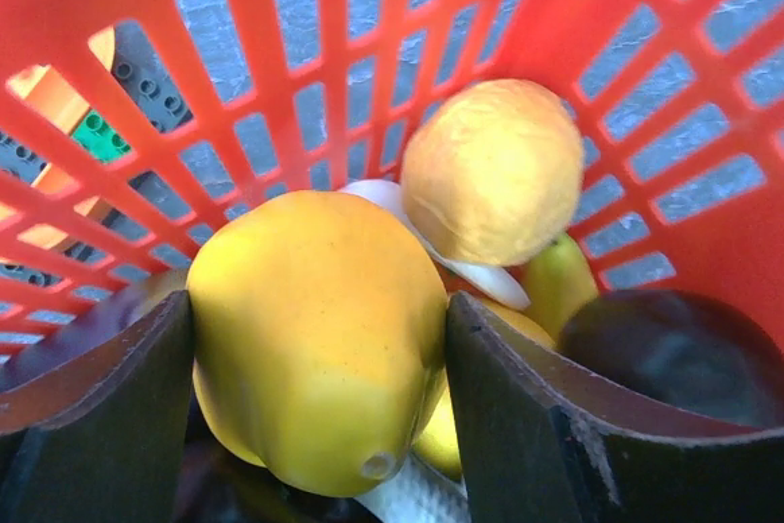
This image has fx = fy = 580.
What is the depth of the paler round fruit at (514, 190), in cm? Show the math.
True span ≈ 5.6 cm
Opposite edges: (436, 112), (558, 234)
Span in the image = √((558 − 436)² + (234 − 112)²) = 173 px
Distance = focal length × true span ÷ span in the image = 580 × 5.6 ÷ 173 = 18.8 cm
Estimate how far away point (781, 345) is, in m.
0.15
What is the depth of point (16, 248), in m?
0.14
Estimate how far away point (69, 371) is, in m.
0.09
